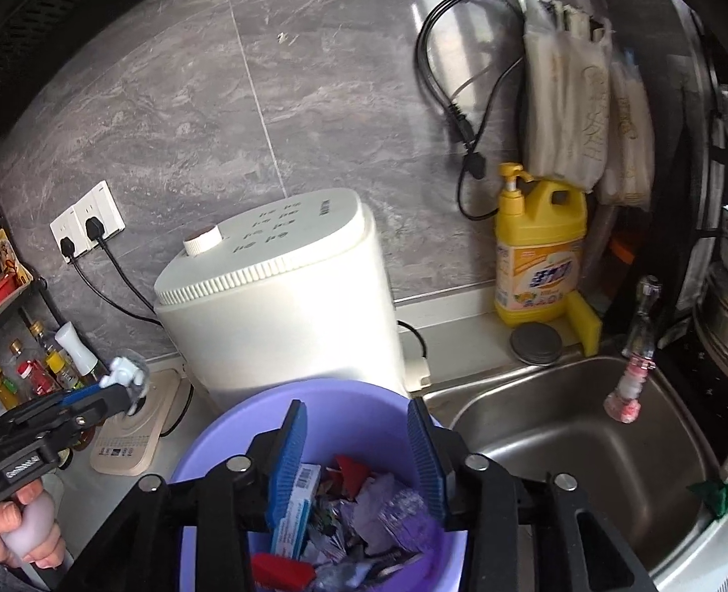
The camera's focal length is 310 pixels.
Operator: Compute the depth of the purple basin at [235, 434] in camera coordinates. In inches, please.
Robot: 7.8 inches
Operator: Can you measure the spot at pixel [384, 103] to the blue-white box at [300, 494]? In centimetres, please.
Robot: 41.6 centimetres
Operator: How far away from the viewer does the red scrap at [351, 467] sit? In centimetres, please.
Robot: 23.3 centimetres
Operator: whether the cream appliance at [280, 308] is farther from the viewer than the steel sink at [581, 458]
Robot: nope
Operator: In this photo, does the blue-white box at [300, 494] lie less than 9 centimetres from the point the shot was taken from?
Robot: nope
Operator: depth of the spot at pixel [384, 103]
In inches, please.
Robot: 13.0 inches
